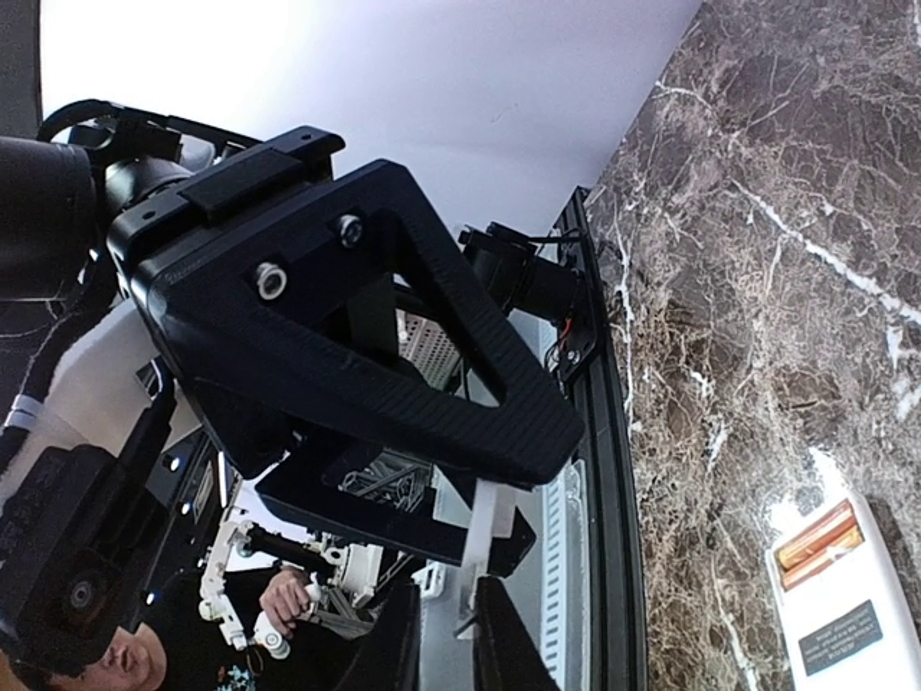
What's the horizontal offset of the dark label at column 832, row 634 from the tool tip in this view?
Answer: 147 mm right
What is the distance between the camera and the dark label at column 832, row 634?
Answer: Around 126 mm
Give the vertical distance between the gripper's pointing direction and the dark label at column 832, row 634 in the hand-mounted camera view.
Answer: 66 mm down
